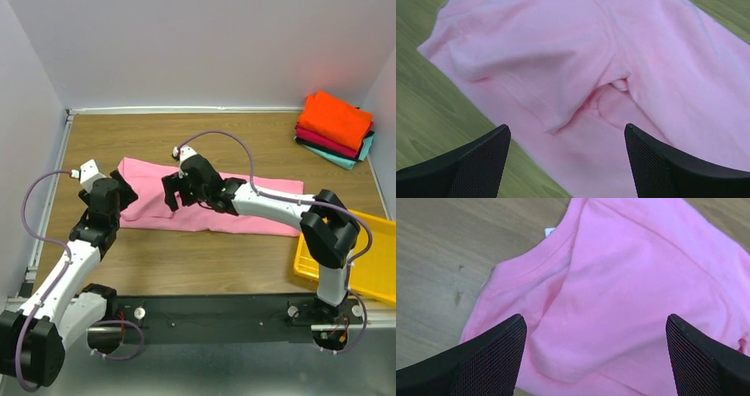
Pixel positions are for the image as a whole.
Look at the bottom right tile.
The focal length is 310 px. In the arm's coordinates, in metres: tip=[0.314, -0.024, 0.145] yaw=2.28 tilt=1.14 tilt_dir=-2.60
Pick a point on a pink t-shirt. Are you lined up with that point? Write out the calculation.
Pink t-shirt: at (644, 272)
Spot straight below the gripper: (550, 337)
Error right in the picture ~ 0.087 m
Error up in the picture ~ 0.064 m
Picture right, in the arm's axes = (cos(yaw), sin(yaw)) = (cos(2.28), sin(2.28)) = (-0.651, 0.759)
Picture up, in the arm's axes = (-sin(yaw), cos(yaw)) = (-0.759, -0.651)
Move = error right * picture right + error up * picture up = 0.087 * (-0.651, 0.759) + 0.064 * (-0.759, -0.651) = (-0.105, 0.024) m
New position = tip + move = (0.314, -0.024) + (-0.105, 0.024) = (0.209, 0.000) m
Length of the move = sqrt((-0.105)**2 + 0.024**2) = 0.108 m
Lined up (within 0.02 m)? 0.108 >= 0.02, so no
